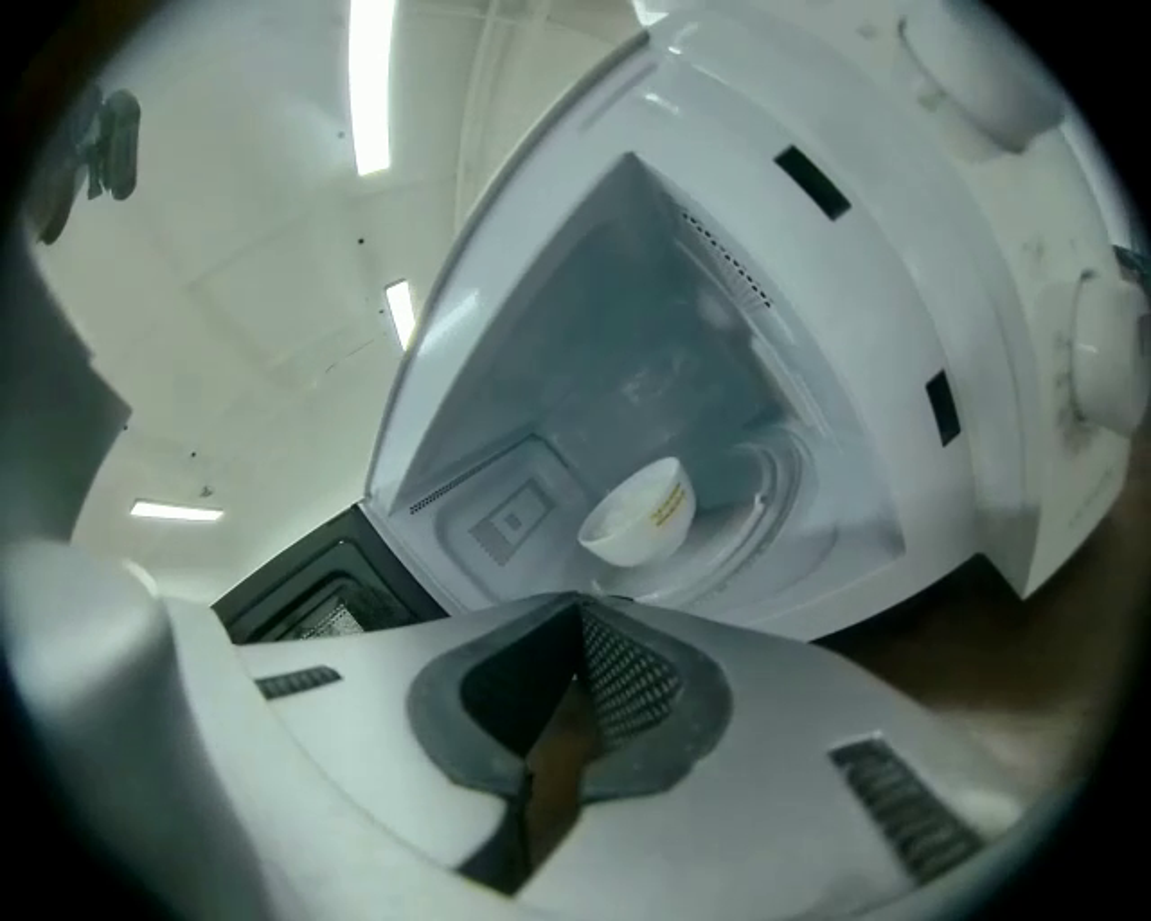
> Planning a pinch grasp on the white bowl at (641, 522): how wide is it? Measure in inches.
3.1 inches.
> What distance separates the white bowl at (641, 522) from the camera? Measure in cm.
16.7 centimetres.
